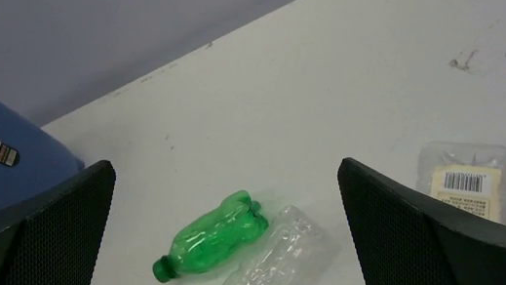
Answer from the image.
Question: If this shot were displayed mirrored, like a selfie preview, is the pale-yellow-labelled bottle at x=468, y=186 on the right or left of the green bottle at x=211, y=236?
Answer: left

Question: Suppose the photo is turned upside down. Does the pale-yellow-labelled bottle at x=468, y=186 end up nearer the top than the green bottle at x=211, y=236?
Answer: no

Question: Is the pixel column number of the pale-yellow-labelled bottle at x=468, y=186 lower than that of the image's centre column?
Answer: no

